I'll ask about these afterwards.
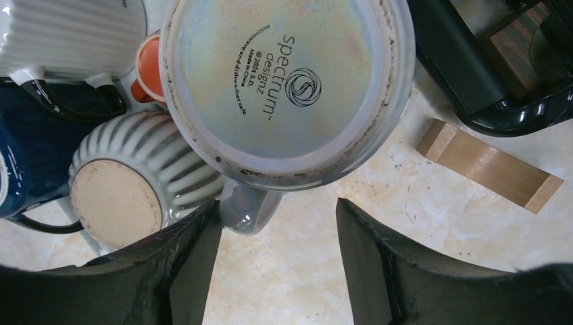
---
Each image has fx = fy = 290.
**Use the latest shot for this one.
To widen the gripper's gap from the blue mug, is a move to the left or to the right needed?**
right

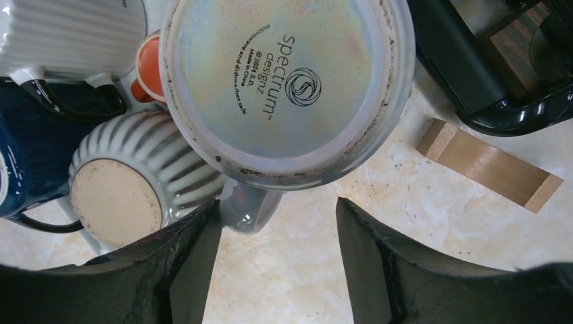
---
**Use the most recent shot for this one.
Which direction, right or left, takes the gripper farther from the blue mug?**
right

